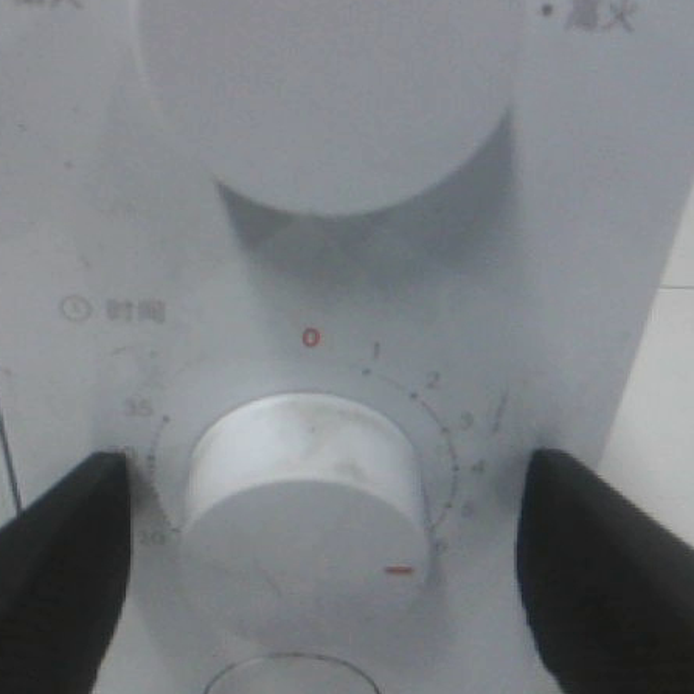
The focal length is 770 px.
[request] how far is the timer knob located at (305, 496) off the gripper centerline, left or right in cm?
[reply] 0.3 centimetres left.
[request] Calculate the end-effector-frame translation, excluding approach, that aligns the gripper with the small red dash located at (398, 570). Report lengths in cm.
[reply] 1.0 centimetres right, 0.4 centimetres down.
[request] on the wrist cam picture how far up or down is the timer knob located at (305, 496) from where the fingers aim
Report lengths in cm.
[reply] 1.0 centimetres up.
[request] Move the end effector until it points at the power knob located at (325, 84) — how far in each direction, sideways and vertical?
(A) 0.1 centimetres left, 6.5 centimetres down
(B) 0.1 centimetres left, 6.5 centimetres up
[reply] (B) 0.1 centimetres left, 6.5 centimetres up
